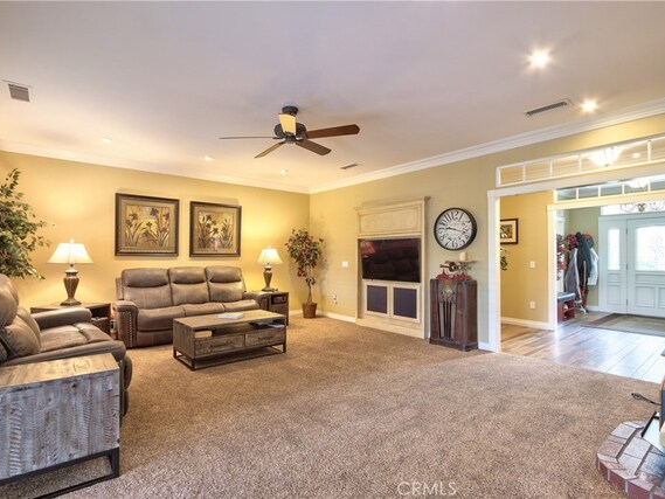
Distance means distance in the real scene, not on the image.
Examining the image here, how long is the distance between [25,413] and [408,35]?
10.1 feet

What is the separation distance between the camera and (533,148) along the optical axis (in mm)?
4413

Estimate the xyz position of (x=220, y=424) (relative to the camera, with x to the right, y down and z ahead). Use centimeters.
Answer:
(-81, 126, 257)

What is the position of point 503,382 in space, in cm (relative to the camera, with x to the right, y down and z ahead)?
(164, 129, 357)

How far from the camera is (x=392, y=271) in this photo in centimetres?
599

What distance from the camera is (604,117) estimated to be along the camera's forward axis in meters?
3.84

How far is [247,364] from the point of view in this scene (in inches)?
157

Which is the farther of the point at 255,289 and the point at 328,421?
the point at 255,289

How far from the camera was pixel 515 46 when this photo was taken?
2.56 meters

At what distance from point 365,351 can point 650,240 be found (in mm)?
6718

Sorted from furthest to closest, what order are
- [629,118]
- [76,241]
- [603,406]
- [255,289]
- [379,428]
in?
[255,289]
[76,241]
[629,118]
[603,406]
[379,428]

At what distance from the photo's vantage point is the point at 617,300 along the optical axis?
7877mm

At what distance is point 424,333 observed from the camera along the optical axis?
5.45 metres

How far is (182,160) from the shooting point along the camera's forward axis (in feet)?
17.8

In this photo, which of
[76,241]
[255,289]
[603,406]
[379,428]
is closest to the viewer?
[379,428]

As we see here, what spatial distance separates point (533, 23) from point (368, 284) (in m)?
4.62

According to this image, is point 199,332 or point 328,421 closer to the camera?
point 328,421

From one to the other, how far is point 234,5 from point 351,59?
3.04 feet

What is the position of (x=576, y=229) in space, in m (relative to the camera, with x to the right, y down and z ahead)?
(5.49, -0.45, 8.40)

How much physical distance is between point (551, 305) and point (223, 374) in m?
5.36

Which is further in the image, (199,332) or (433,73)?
(199,332)

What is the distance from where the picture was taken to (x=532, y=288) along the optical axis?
6.38 meters

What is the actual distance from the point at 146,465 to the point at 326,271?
17.7ft
